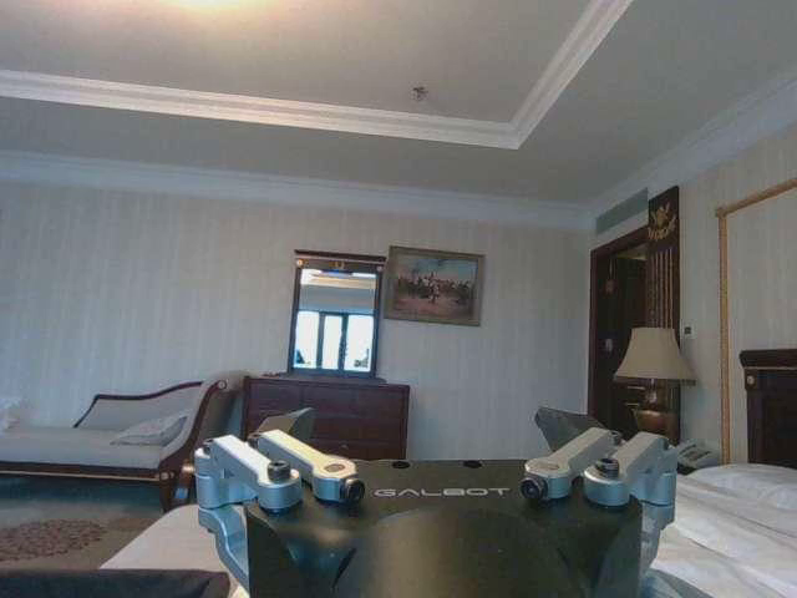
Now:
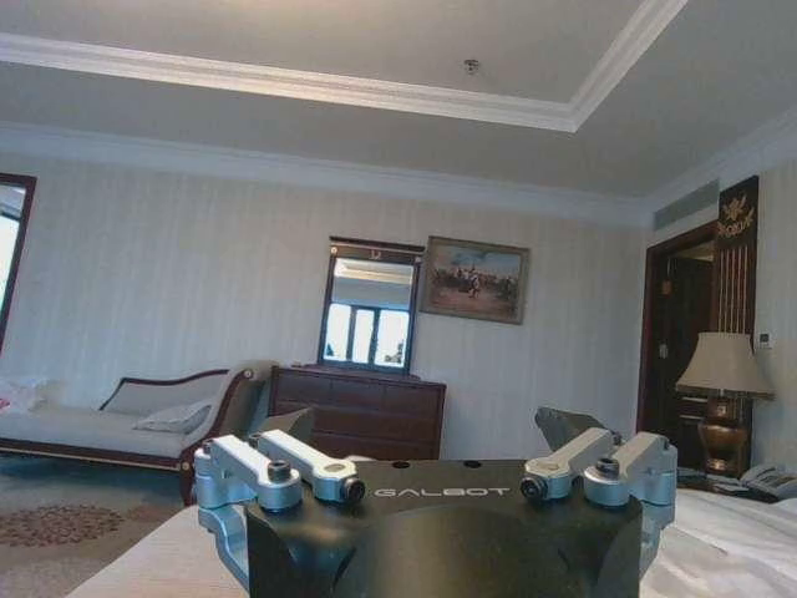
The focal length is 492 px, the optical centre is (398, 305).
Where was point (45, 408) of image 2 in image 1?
[19, 428]
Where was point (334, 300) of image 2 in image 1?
[302, 308]
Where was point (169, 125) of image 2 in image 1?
[134, 147]
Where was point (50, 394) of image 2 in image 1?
[23, 414]
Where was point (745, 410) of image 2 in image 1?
[674, 395]
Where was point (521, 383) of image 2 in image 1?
[480, 380]
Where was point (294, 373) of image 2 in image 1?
[266, 382]
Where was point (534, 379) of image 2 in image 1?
[493, 376]
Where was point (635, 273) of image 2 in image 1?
[582, 274]
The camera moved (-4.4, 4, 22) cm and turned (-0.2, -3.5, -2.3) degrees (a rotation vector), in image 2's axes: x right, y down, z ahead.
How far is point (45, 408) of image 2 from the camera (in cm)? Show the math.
Same point in image 1: (19, 428)
Lens distortion: small
Corrected for the turn = (19, 428) rotated by (0.2, 3.5, 2.3) degrees = (61, 407)
Parallax in x = 61 - 45 = 16 px
Pixels from centre = 61 - 398 = -337 px
Depth = (focal length * move right - pixels from centre * move ahead) / parallax = (492 * (-4.4) - (-337) * 22) / 16 = (-2164.8 - (-7414)) / 16 = 5249.2 / 16 = 328.1 cm
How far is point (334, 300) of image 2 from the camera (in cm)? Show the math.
Same point in image 1: (302, 308)
Lens distortion: small
Corrected for the turn = (302, 308) rotated by (0.2, 3.5, 2.3) degrees = (333, 303)
Parallax in y = 303 - 300 = 3 px, too small to triangulate
Depth by eye ~ 371.7 cm
